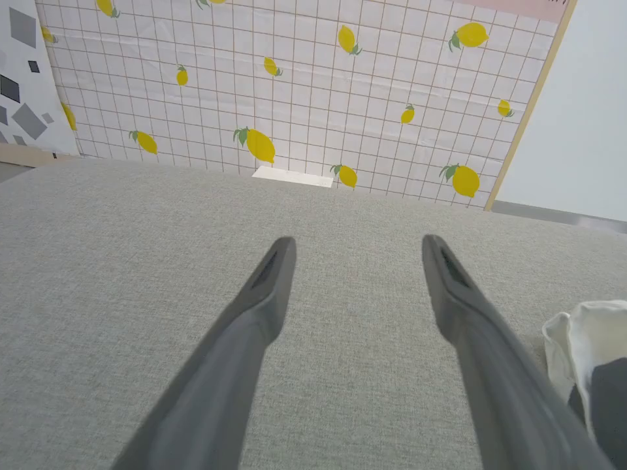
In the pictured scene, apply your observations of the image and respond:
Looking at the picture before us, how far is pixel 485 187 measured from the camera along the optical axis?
80.9 centimetres

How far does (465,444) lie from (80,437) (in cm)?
19.2

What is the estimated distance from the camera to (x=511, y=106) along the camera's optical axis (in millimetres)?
690

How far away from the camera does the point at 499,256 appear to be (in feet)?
1.00

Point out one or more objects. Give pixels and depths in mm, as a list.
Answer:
- lemon-print wall (321,84): 744 mm

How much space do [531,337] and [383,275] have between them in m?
0.12

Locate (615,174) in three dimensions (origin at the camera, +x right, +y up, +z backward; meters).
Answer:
(0.919, 0.183, -0.874)

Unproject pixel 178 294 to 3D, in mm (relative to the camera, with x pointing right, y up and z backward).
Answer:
(-95, -41, -238)

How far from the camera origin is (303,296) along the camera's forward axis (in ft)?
0.79

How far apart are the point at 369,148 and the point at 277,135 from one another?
0.24 metres

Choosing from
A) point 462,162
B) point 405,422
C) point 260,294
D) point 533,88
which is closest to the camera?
point 260,294

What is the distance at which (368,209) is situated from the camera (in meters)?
0.36

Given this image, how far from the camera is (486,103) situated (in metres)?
0.70

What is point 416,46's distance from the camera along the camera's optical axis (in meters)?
0.66

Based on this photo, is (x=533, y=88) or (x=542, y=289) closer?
(x=542, y=289)

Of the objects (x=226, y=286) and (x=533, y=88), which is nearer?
(x=226, y=286)

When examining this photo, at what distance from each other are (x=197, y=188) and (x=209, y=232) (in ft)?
0.31

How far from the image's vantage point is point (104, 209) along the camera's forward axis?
32.6 centimetres
